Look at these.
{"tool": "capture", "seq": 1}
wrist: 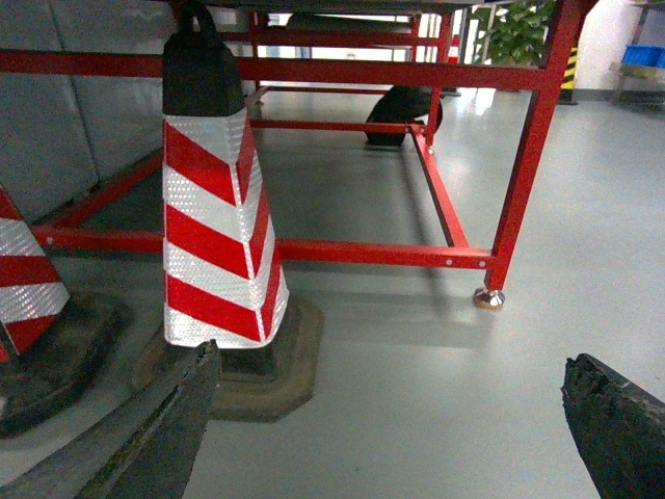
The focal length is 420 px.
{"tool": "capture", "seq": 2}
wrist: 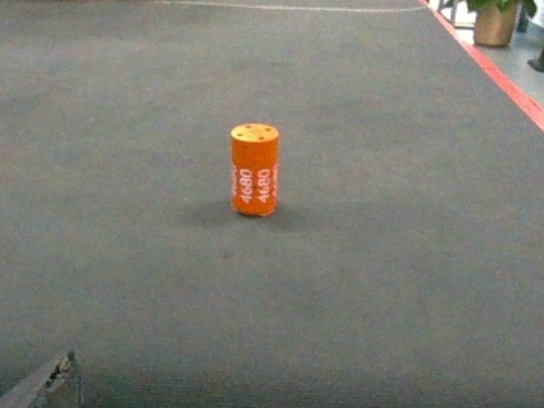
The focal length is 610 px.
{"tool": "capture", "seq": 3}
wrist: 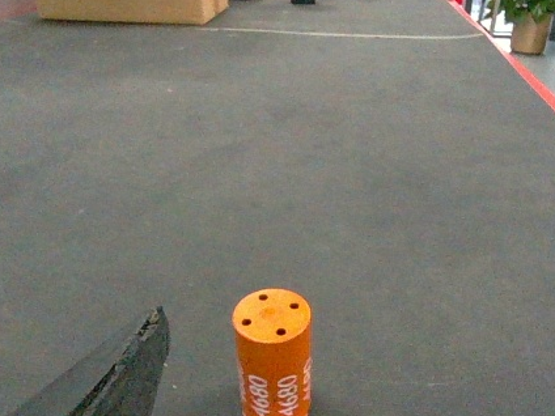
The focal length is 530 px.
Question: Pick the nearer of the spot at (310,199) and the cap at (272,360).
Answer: The cap at (272,360).

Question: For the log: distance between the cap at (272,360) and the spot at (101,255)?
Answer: 26.8 centimetres.

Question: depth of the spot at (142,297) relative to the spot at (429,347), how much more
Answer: 6.2 centimetres.

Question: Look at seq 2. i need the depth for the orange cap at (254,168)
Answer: 57.6 centimetres.

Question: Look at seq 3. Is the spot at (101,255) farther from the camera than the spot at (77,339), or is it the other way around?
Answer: The spot at (101,255).

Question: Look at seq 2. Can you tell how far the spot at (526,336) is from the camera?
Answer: 45.5 centimetres.

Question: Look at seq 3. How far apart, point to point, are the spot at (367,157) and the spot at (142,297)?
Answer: 36.3 centimetres.

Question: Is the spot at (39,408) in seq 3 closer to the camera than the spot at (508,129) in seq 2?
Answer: Yes.

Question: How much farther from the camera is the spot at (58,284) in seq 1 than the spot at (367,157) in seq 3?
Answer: 17.1 centimetres.

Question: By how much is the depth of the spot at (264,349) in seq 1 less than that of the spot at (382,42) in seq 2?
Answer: 50.0 centimetres.

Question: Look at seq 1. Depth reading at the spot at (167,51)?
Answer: 59.4 centimetres.

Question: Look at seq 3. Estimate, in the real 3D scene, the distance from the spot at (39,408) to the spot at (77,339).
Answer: 36.1 centimetres.

